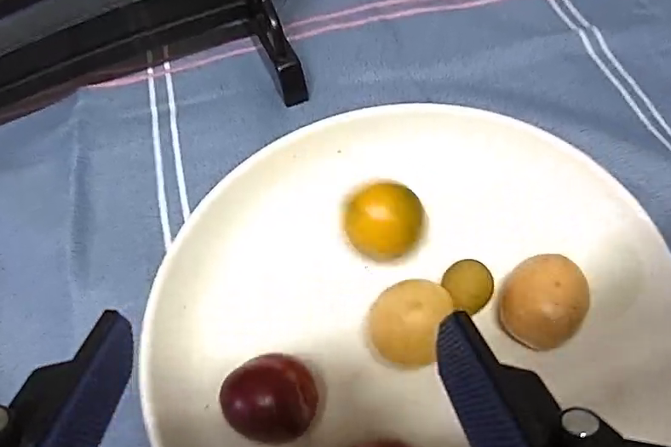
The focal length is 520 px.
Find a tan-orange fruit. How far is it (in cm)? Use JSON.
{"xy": [545, 302], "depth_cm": 20.2}
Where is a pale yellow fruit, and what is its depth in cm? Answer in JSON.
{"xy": [409, 323], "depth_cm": 20.5}
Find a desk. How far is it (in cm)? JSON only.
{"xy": [454, 24], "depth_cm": 34.8}
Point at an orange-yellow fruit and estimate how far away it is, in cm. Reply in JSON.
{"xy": [383, 220], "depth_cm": 23.6}
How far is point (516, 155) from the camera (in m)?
0.260
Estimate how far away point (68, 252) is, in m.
0.284
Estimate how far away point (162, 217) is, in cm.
29.6
